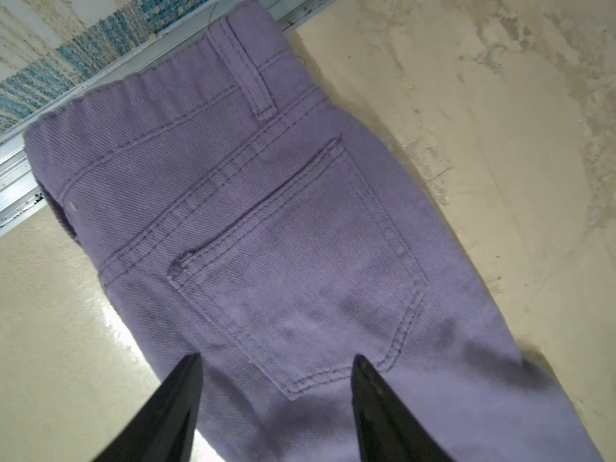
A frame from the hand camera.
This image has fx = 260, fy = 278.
Give me the range from the camera to pixel (250, 164).
Answer: ~15.5cm
I'm trying to tell which is farther from the camera, pixel (326, 35) or pixel (260, 227).
Answer: pixel (326, 35)
Check if pixel (321, 140) is closer to camera than pixel (101, 274). True or false?
Answer: false
Distance of pixel (306, 255) from the lens?
Answer: ~16.1cm
Please tell me the depth of pixel (484, 158) as seen from the camera.
Answer: ~21.4cm
Not the pixel distance, the real one: how far is pixel (101, 274) from pixel (250, 164)?
Answer: ~10.2cm
What's the 3D distance pixel (260, 227) to pixel (321, 140)?
Answer: ~6.8cm
